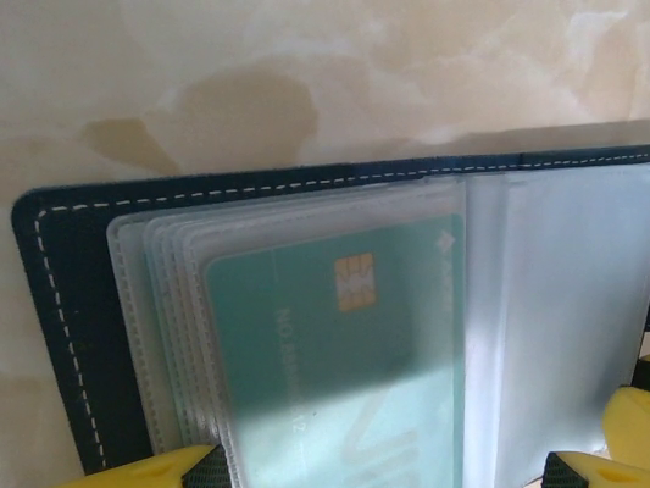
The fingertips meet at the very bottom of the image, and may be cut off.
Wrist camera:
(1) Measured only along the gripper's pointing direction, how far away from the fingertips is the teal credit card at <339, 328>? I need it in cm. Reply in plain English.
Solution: Measured along the approach axis, the fingertips are short of the teal credit card at <339, 328> by 1.3 centimeters.
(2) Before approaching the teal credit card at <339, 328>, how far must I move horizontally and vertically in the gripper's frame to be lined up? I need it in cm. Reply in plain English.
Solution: The in-plane displacement from the gripper axis to the teal credit card at <339, 328> amounts to 0.9 centimeters to the left and 2.5 centimeters up.
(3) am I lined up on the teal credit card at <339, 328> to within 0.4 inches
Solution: no
